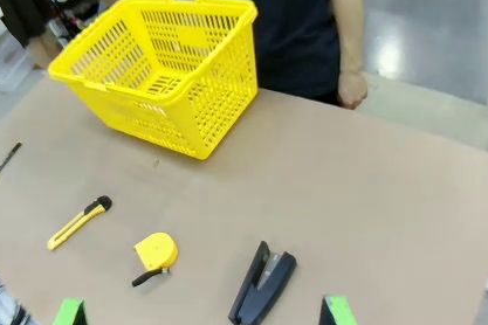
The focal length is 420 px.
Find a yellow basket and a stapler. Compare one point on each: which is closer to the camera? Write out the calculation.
Yellow basket: pixel (164, 67), depth ≈ 94.2 cm
Stapler: pixel (270, 270), depth ≈ 57.1 cm
Depths: 57.1 < 94.2
Closer: stapler
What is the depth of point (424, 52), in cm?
201.8
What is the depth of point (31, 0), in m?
2.144
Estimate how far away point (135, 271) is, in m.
0.656
